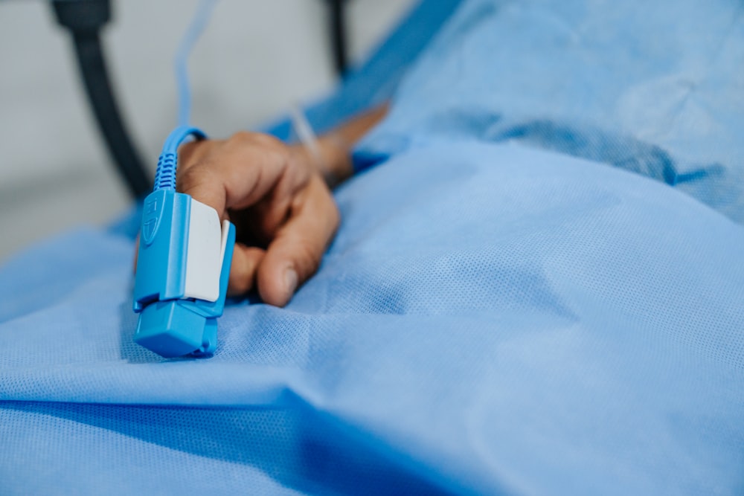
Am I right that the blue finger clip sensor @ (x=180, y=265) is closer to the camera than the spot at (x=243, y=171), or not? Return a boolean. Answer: True
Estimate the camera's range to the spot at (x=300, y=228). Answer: Maybe 30.2 centimeters.
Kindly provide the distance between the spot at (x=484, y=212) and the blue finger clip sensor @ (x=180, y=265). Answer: About 11.6 centimeters apart.
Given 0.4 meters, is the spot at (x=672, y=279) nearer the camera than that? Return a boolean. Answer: True
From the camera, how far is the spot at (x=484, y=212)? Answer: Approximately 27.7 centimeters.
